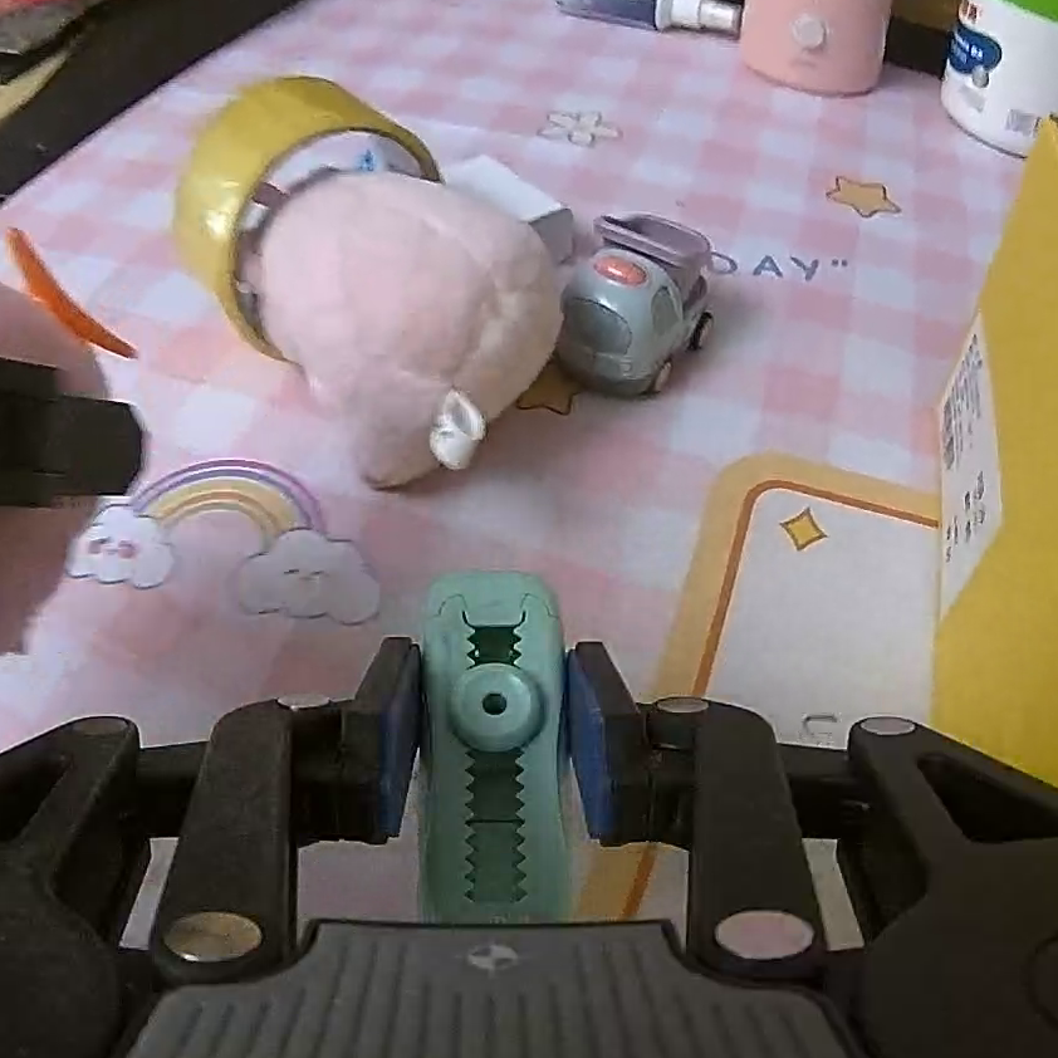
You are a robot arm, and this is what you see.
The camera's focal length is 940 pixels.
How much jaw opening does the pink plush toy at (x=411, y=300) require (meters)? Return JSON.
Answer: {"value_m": 0.078}
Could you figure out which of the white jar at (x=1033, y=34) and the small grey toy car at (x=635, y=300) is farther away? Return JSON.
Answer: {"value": "white jar"}
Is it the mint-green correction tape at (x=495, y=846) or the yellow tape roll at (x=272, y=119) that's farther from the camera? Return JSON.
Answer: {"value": "yellow tape roll"}
